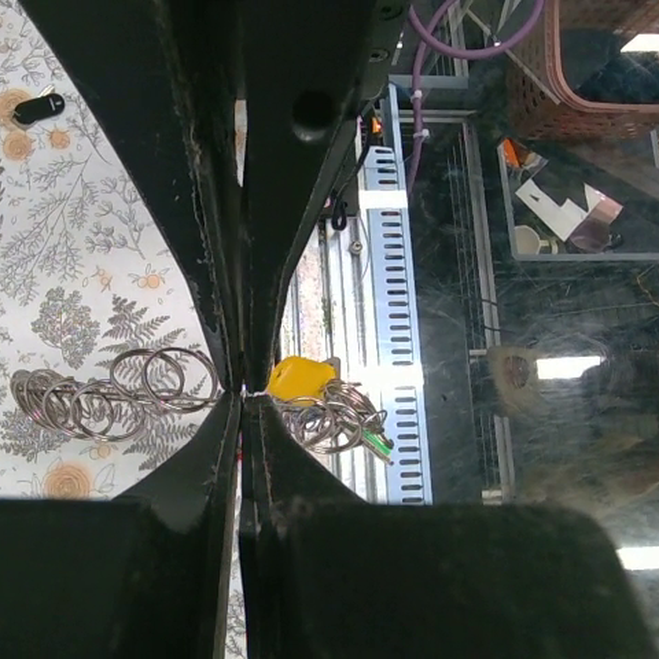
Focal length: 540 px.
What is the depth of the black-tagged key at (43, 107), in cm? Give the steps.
Actual span ≈ 5.1 cm
Edge pixels: (13, 119), (64, 99)
Span in pixels = √((64 - 13)² + (119 - 99)²) = 55 px
Depth = focal length · actual span / span in pixels = 540 · 5.1 / 55 = 50.1 cm
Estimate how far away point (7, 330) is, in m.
0.467
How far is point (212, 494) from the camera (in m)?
0.078
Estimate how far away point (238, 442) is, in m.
0.108
